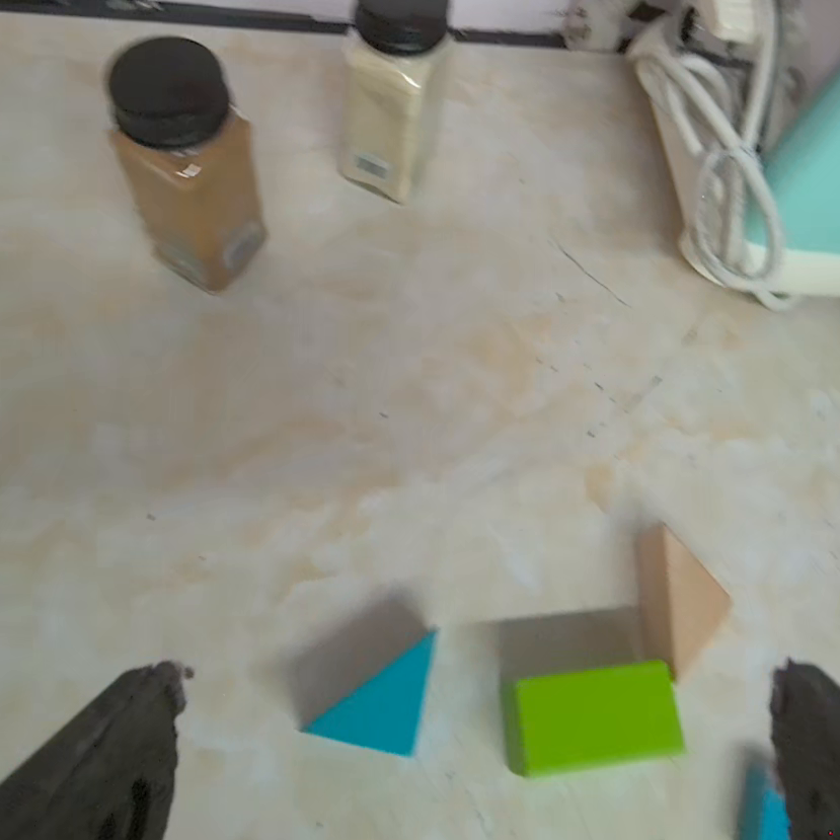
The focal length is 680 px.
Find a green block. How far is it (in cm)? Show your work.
Location: (599, 717)
Opposite edges: (506, 731), (675, 707)
Apparent size = sqrt((675 - 506)^2 + (731 - 707)^2) = 171 px
Actual size ≈ 6.3 cm
Distance from the camera = focal length * actual size / apparent size = 680 * 6.3 / 171 = 25.1 cm
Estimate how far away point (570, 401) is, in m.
0.333
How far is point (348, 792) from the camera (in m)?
0.244
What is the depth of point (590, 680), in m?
0.248
